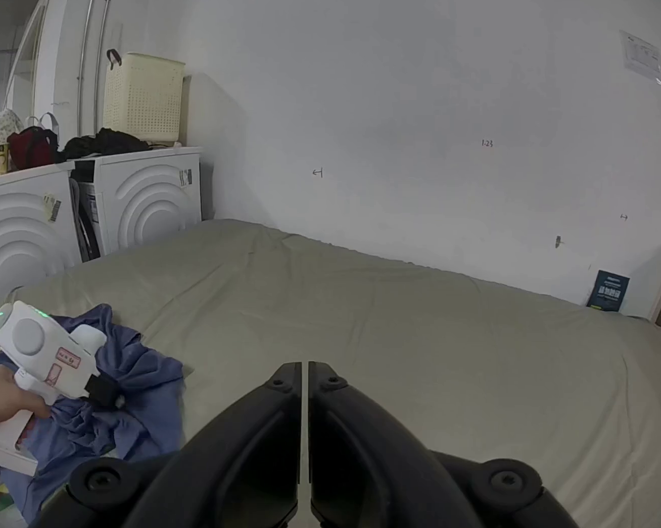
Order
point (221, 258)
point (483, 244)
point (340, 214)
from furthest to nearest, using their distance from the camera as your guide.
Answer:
point (340, 214)
point (483, 244)
point (221, 258)

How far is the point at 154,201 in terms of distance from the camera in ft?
3.478

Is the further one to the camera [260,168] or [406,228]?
[260,168]

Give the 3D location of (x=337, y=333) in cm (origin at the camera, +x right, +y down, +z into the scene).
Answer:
(1.6, 14.8, 59.6)

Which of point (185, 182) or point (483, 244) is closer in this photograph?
point (483, 244)

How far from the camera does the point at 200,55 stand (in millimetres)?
1187

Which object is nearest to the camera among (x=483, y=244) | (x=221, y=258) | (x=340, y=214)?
(x=221, y=258)

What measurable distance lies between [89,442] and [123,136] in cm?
123.5

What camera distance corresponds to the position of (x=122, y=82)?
915mm

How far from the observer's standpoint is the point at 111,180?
840 mm

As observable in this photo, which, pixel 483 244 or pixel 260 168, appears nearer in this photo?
pixel 483 244

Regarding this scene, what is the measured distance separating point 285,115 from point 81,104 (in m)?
1.400

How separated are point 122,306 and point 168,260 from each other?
0.276 metres

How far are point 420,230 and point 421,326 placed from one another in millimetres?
504

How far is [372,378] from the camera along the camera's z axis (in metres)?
0.482

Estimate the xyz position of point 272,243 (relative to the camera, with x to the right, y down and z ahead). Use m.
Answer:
(-0.218, -0.078, 1.054)

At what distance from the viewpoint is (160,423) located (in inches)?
13.13

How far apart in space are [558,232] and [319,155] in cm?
98.3

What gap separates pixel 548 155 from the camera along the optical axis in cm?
76.3

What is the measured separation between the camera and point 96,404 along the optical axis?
28.2 cm

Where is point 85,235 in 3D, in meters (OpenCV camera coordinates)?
(-0.951, -0.096, 0.839)

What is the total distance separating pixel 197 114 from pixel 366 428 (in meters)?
1.689

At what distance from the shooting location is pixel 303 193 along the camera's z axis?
1.210 metres
